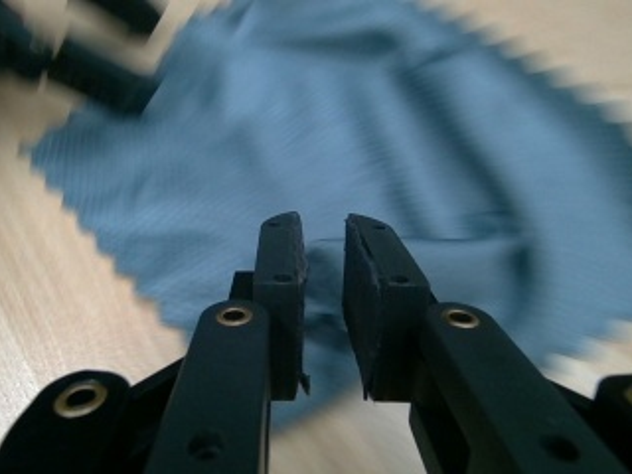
Find the depth of the surface at (417, 143). (Unit: meters) Tell me briefly.
Along the camera's viewing axis, the surface at (417, 143) is 0.189 m out.
Find the depth of the surface at (309, 127). (Unit: meters) Tell me briefly.
Along the camera's viewing axis, the surface at (309, 127) is 0.191 m out.
Find the depth of the surface at (4, 172). (Unit: meters) Tell me briefly.
Along the camera's viewing axis, the surface at (4, 172) is 0.169 m out.
Find the depth of the surface at (496, 81). (Unit: meters) Tell me briefly.
Along the camera's viewing axis, the surface at (496, 81) is 0.213 m out.
Find the depth of the surface at (563, 287). (Unit: meters) Tell me briefly.
Along the camera's viewing axis, the surface at (563, 287) is 0.155 m out.
Find the depth of the surface at (180, 397). (Unit: meters) Tell me briefly.
Along the camera's viewing axis, the surface at (180, 397) is 0.053 m out.
Give me the depth of the surface at (139, 54). (Unit: meters) Tell me briefly.
The camera is separated from the surface at (139, 54) by 0.213 m.
